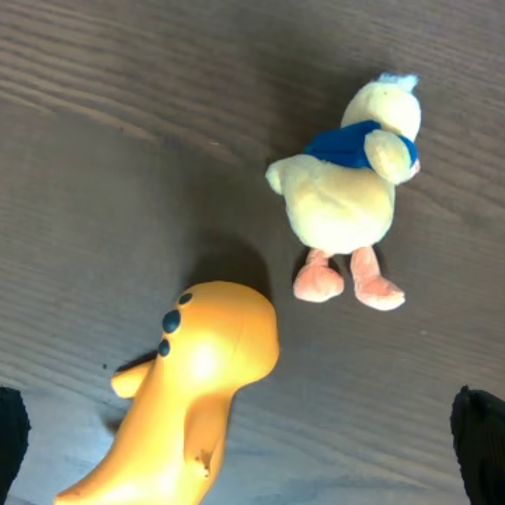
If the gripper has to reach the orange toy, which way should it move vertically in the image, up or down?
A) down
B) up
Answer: A
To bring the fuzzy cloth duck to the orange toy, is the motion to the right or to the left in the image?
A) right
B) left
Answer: B
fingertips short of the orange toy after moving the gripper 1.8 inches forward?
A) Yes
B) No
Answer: A
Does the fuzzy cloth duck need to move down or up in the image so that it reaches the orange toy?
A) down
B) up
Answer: A
